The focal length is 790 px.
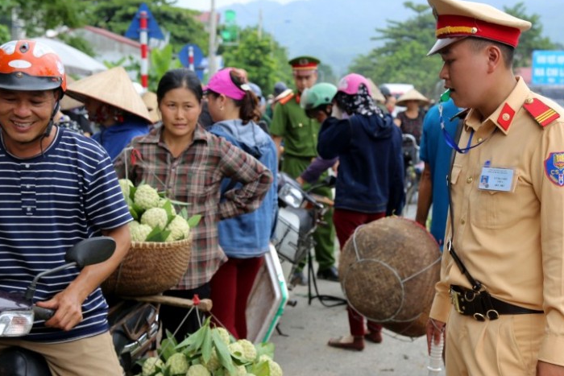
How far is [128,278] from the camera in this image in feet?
11.9

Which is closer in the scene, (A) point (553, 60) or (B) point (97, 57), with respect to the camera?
(B) point (97, 57)

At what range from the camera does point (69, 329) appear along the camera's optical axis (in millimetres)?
2866

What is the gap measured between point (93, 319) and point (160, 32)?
426 inches

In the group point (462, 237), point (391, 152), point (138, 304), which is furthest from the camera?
point (391, 152)

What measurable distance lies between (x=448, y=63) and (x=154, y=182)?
2211 mm

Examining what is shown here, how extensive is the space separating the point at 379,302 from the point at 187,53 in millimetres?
18820

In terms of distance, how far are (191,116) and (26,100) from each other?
1.65 m

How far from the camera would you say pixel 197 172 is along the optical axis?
450cm

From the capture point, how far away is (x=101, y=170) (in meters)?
2.94

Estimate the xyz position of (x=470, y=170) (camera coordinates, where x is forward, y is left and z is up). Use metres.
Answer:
(2.79, -0.67, 0.06)

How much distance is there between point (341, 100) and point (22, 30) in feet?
55.9

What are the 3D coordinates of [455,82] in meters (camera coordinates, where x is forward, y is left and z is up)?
(2.72, -0.60, 0.36)

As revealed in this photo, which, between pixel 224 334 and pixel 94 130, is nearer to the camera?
pixel 224 334

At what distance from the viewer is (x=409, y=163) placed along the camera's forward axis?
11.1m

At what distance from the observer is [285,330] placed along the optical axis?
655 centimetres

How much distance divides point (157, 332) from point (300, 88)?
463 cm

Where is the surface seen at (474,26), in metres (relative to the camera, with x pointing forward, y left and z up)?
(2.64, -0.64, 0.54)

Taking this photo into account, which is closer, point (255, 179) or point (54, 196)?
point (54, 196)

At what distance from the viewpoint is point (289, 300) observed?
24.2 feet

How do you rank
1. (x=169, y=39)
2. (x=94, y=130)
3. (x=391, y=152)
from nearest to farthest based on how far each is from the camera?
(x=391, y=152) < (x=94, y=130) < (x=169, y=39)

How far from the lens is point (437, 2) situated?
278cm

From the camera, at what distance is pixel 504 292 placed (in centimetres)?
259
